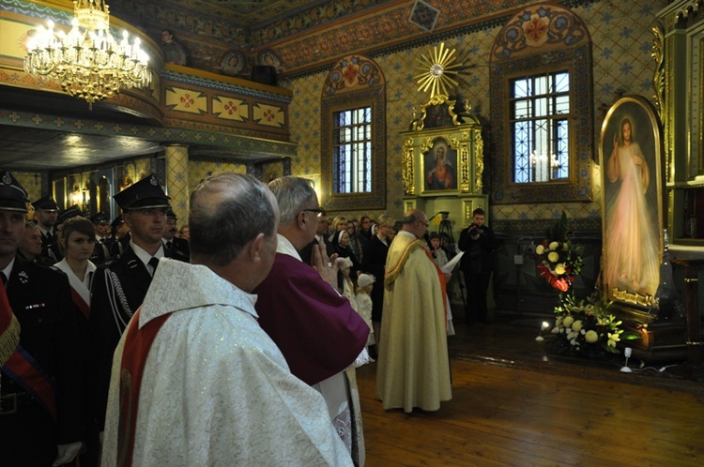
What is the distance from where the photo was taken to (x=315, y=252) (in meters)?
2.26

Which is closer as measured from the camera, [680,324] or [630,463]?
[630,463]

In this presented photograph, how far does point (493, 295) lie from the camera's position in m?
10.1

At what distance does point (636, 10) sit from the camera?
863 centimetres

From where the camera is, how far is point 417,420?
185 inches

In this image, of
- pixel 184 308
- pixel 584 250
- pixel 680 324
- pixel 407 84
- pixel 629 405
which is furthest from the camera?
pixel 407 84

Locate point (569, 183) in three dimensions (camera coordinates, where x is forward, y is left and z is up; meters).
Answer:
(9.34, -3.61, 0.83)

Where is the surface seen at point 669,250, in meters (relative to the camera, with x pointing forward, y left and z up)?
(6.42, -3.63, -0.20)

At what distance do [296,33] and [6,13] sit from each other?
691 centimetres

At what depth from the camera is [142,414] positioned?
4.00 feet

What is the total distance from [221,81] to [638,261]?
30.2ft

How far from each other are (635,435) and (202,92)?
10486 millimetres

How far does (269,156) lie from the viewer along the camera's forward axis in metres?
13.8

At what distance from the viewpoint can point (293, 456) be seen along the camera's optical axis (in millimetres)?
1102

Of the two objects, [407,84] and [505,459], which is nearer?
[505,459]

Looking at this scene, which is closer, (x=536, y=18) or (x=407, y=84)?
(x=536, y=18)

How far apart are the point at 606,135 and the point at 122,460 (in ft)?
23.4

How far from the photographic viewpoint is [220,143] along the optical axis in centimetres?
1223

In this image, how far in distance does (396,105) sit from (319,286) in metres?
10.2

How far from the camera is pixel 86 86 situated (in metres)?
7.09

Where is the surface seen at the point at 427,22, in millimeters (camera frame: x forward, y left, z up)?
(11078, -1488, 4169)

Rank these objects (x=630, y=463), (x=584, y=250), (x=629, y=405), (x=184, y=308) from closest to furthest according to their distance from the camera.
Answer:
(x=184, y=308) → (x=630, y=463) → (x=629, y=405) → (x=584, y=250)

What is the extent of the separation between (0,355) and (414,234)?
3.66 metres
